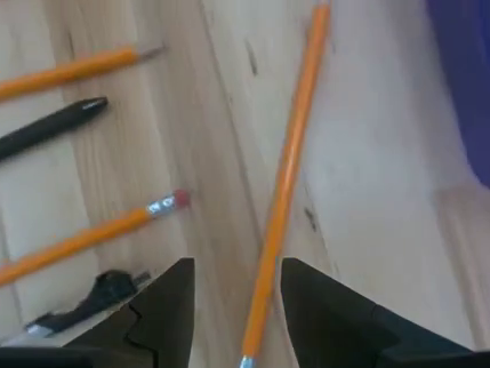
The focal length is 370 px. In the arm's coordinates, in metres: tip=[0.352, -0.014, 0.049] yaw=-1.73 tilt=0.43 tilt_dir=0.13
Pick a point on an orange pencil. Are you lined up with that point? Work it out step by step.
Orange pencil: at (109, 61)
Where the gripper would land: (245, 254)
Gap right in the image ≈ -0.064 m
Gap up in the image ≈ 0.091 m
Image right, in the arm's axes = (cos(yaw), sin(yaw)) = (cos(-1.73), sin(-1.73)) = (-0.159, -0.987)
Image up, in the arm's axes = (-sin(yaw), cos(yaw)) = (0.987, -0.159)
Move = gap right * image right + gap up * image up = -0.064 * (-0.159, -0.987) + 0.091 * (0.987, -0.159) = (0.100, 0.049) m
Goal = tip + move = (0.352, -0.014) + (0.100, 0.049) = (0.452, 0.035) m
Length of the move = sqrt(0.100^2 + 0.049^2) = 0.111 m
Lined up (within 0.02 m)? 0.111 >= 0.02, so no
